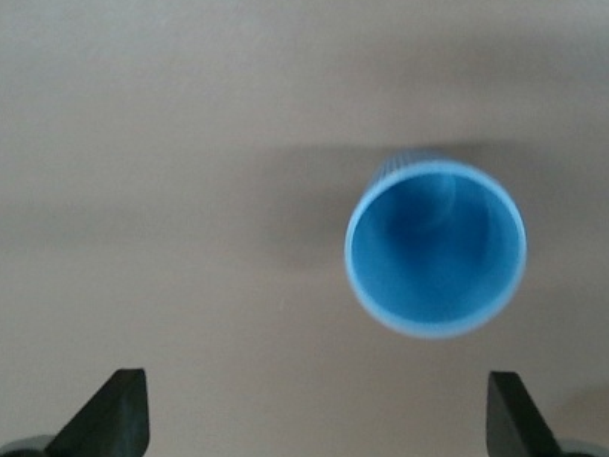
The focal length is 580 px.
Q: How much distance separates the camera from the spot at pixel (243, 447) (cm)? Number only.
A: 42.4
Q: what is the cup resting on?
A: a plain grayish-beige surface
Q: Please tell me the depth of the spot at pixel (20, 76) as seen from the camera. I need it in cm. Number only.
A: 35.1
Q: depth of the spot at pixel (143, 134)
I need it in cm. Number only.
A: 35.7
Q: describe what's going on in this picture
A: a single blue cup is seen from above with its open end facing the camera, on a plain grayish-beige surface with soft shadows. two dark gripper fingers poke in at the bottom left and bottom right, and they aren't holding anything.
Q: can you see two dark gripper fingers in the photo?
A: yes, at the bottom corners
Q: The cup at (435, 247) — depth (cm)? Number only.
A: 35.8
